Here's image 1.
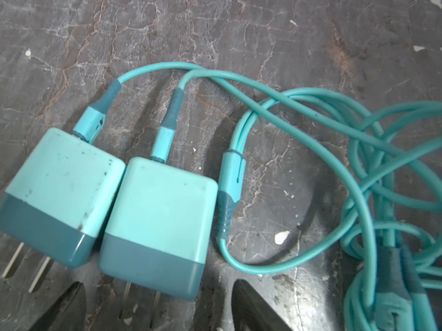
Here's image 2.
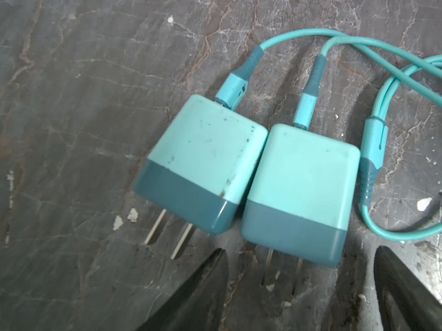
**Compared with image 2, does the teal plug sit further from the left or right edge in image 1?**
Right

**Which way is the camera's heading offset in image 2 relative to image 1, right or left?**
Left

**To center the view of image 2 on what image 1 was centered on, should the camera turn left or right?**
Right

